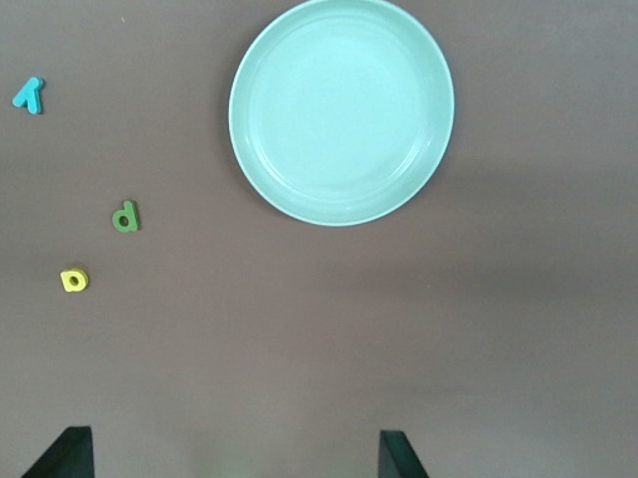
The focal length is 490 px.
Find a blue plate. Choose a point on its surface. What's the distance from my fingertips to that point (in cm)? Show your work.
Where the fingertips would meet: at (240, 440), depth ≈ 16.4 cm
Blue plate: at (342, 92), depth ≈ 44.2 cm
Forward = object depth - fingertip depth = 44.2 - 16.4 = 27.8 cm
Right of the fingertips ≈ 7.5 cm
Down from the fingertips ≈ -21.6 cm
Total distance = √(forward² + right² + down²) = √(27.8² + 7.5² + (-21.6)²) = 36.0 cm
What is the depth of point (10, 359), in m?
0.58
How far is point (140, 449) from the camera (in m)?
0.63
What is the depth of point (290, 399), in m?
0.59
